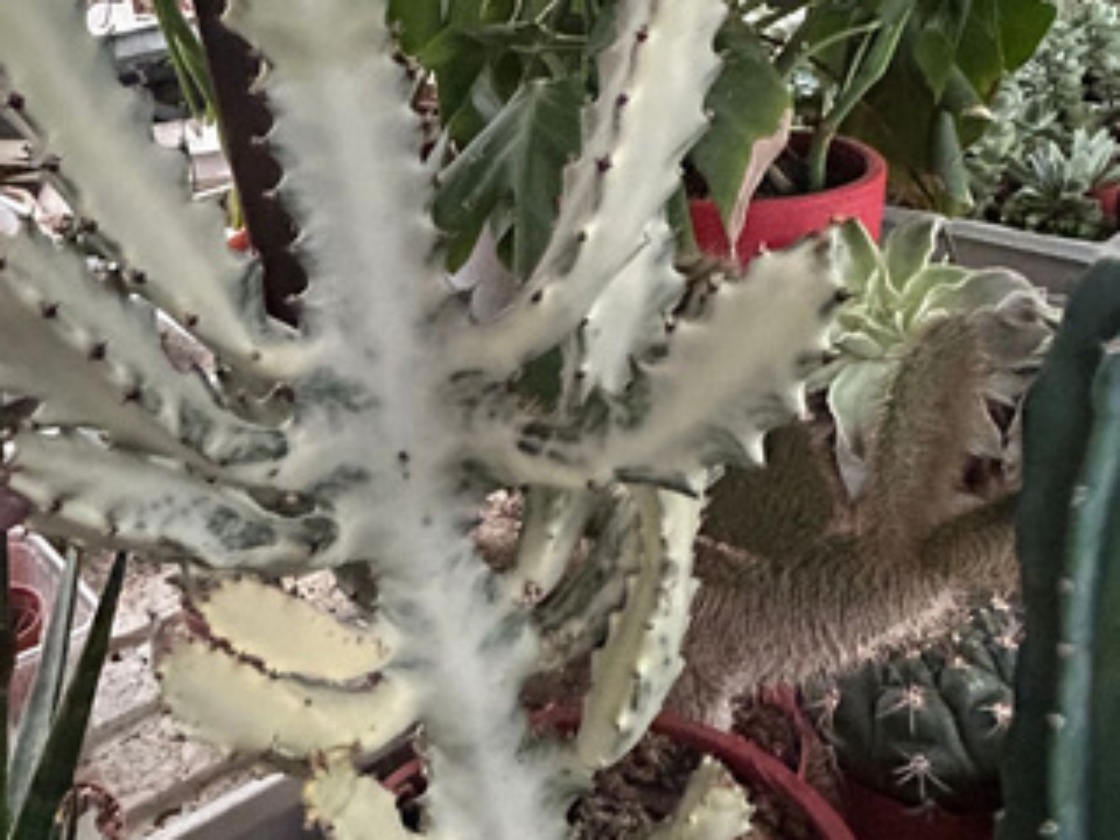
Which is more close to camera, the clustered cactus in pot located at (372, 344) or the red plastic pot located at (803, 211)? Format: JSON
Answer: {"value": "clustered cactus in pot"}
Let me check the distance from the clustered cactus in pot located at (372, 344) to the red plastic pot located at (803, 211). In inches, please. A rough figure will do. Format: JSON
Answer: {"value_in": 21}
